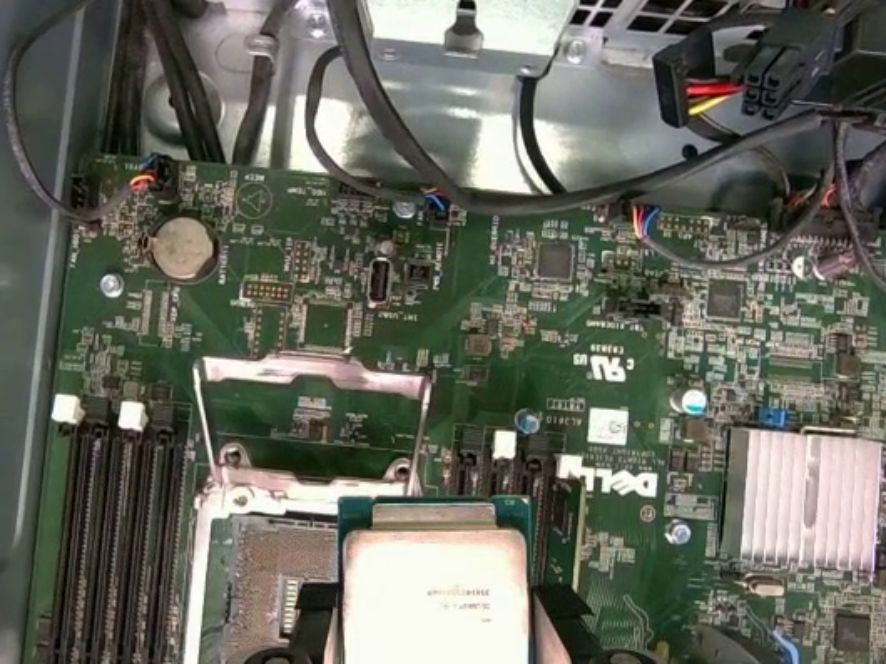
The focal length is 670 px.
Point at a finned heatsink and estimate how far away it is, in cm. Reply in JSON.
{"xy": [804, 490], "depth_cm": 20.9}
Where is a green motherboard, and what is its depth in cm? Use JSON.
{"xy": [577, 348], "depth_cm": 22.0}
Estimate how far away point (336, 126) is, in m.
0.235
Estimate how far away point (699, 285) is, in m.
0.221
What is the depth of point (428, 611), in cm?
14.8
